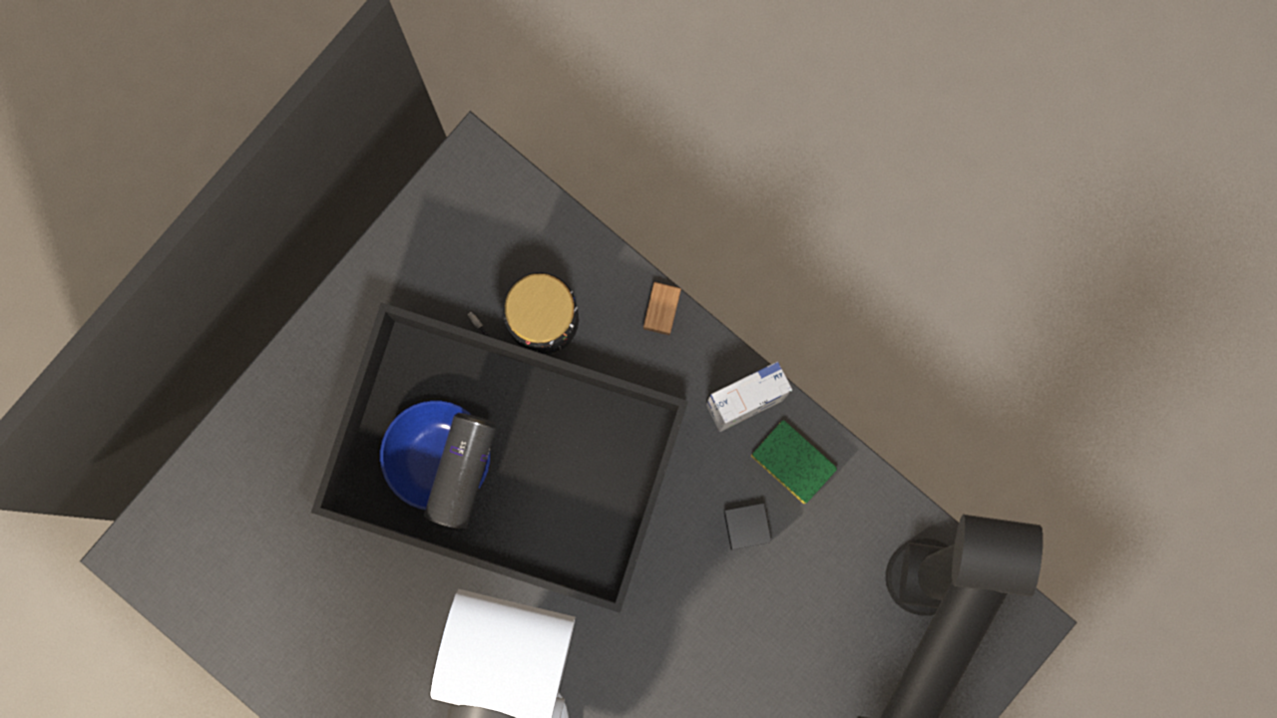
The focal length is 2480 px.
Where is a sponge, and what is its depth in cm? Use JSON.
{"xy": [794, 462], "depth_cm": 299.2}
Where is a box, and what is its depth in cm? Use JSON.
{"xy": [748, 396], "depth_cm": 284.7}
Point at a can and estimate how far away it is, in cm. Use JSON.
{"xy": [460, 472], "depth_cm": 291.9}
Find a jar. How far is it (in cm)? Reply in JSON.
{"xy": [541, 313], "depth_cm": 290.1}
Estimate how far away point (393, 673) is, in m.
2.998
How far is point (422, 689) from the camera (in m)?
2.997
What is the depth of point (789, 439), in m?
2.994
